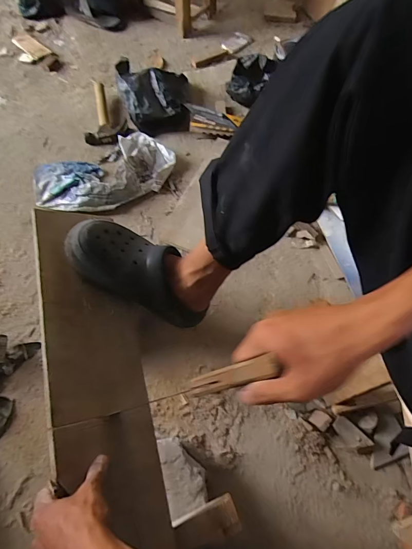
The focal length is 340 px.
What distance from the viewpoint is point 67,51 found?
1180 mm

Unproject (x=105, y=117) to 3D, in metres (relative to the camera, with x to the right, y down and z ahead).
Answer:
(-0.284, -0.443, 0.945)

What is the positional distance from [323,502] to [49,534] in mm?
456

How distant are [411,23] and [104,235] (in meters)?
0.45

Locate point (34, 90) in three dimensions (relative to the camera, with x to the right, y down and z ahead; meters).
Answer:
(-0.552, -0.593, 1.081)

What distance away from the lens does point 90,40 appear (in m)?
1.22

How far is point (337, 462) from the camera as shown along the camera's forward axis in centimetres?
61.0

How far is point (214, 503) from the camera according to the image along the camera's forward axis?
19.67 inches

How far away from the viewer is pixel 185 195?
864 mm

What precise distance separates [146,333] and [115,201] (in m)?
0.35

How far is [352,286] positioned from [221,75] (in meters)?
0.79

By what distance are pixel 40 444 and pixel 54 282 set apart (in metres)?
0.33

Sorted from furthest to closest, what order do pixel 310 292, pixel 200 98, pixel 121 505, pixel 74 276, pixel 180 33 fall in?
1. pixel 180 33
2. pixel 200 98
3. pixel 310 292
4. pixel 74 276
5. pixel 121 505

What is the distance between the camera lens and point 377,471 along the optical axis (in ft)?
1.98

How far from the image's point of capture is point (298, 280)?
0.78m

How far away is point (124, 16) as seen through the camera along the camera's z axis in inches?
48.50

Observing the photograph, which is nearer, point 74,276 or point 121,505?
point 121,505

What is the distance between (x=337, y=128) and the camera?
31.9 cm

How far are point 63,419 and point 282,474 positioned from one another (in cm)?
40.0

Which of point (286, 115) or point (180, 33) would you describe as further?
point (180, 33)

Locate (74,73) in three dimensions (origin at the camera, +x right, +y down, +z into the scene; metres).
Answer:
(-0.444, -0.680, 1.135)

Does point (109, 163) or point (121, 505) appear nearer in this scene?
point (121, 505)

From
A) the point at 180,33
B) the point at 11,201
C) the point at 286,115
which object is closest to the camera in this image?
the point at 286,115
